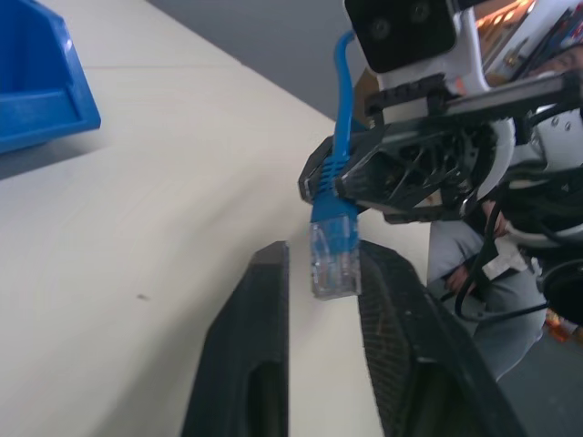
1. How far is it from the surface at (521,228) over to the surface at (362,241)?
246 mm.
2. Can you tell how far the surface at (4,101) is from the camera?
181 mm.
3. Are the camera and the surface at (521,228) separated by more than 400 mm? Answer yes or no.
No.
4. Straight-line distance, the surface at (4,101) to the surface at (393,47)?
194 mm.
